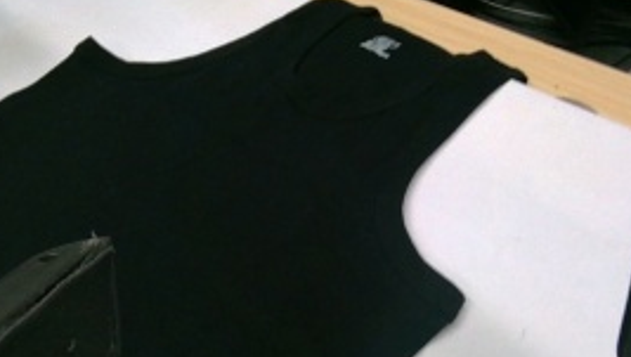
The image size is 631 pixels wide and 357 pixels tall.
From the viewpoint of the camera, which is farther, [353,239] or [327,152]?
[327,152]

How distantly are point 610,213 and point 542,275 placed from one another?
6.6cm

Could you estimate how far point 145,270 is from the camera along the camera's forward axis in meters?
0.283

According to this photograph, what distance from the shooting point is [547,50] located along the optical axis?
460 mm

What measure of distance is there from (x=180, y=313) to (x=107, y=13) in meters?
0.355

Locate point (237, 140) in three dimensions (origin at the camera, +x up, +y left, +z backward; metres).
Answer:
(0.026, 0.054, -0.357)

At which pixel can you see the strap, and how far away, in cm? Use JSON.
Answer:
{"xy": [459, 79], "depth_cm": 39.0}

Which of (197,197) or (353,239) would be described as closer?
(353,239)

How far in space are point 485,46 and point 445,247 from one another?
0.254 metres

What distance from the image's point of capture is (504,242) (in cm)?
28.7

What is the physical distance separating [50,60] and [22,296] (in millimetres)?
442

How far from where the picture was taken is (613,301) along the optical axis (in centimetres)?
25.7

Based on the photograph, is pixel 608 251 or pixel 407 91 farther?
pixel 407 91

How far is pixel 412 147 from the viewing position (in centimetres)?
34.2

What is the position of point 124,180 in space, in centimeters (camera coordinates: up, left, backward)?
(-0.2, 12.5, -33.5)

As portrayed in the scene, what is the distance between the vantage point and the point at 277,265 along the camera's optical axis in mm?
281

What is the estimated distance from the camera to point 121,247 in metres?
0.296

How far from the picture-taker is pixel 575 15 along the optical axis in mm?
1486
